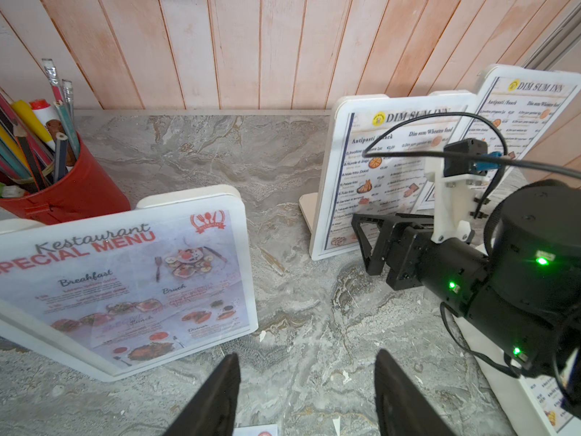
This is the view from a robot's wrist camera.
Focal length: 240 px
What's the z-distance of the spot at pixel (576,267) from the camera? Roughly is fine. Tell me briefly.
It's about 124 millimeters away.
What's the distance to the spot at pixel (59,390) from the camera position? Roughly is fine. Tell me briefly.
The camera is 270 millimeters from the spot at pixel (59,390).
From where this photo was taken, how far away is the spot at pixel (135,348)? Roughly is fine. Tell me briefly.
The camera is 242 millimeters from the spot at pixel (135,348).
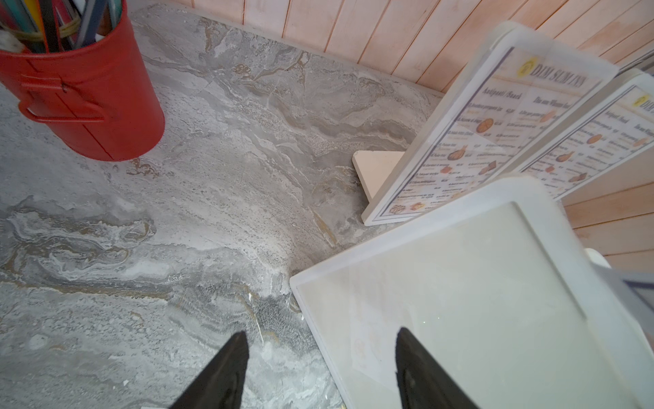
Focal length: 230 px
What's the z-distance of the spot at pixel (317,342) from the camera? Roughly is fine. Tell me briefly.
It's about 240 millimeters away.
What's the distance to the spot at pixel (257,242) from the camera position? Roughly is fine. Tell me briefly.
The camera is 255 millimeters from the spot at pixel (257,242).
From where this photo was taken, how far away is the spot at pixel (416,365)? Roughly is fine. Tell me briefly.
The camera is 73 millimeters from the spot at pixel (416,365).
